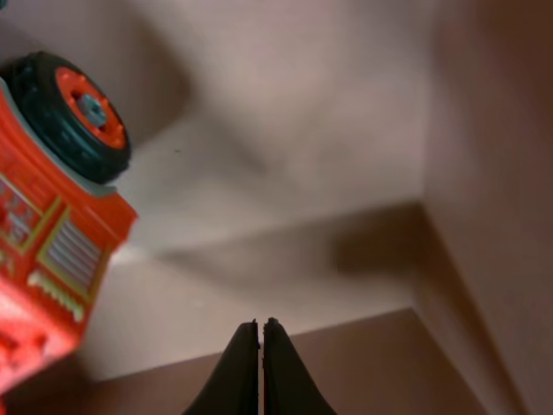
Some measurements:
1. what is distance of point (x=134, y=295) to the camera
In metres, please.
Approx. 0.140m
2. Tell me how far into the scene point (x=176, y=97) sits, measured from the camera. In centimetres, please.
Approx. 10.9cm
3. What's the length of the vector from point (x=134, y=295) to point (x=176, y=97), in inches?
Approx. 3.0in
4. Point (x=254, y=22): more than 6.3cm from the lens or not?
Yep
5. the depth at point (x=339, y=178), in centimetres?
Approx. 13.3cm
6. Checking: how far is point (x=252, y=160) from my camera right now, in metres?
Approx. 0.123m
